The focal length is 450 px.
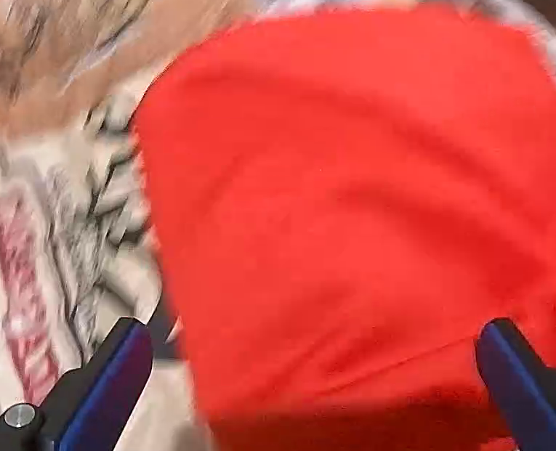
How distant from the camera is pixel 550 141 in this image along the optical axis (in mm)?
191

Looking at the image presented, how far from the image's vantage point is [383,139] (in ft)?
0.556

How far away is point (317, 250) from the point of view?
0.479 ft

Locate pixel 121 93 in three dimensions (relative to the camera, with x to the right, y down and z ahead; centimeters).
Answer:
(-13.6, -11.2, 35.6)

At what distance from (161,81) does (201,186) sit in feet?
0.228

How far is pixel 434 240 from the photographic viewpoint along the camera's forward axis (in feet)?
0.520

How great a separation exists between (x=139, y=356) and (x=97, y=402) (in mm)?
22

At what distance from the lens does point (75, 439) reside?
0.071m

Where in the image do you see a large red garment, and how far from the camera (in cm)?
(373, 200), 15.7 cm

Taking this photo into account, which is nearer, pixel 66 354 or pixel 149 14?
pixel 66 354

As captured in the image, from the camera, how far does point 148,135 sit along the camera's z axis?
200 millimetres

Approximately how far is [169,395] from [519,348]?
15.2cm

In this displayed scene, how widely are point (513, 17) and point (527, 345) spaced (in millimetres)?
486

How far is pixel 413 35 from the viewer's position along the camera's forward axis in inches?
7.93

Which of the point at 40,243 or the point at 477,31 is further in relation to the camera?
the point at 40,243

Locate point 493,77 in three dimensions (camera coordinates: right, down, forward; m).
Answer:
(0.108, -0.075, 0.197)

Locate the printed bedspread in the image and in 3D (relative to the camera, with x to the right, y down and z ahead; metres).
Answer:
(38, 41), at (-0.238, -0.175, 0.364)

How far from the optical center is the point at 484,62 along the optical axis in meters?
0.201

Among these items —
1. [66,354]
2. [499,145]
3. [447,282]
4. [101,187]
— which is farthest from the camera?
[101,187]
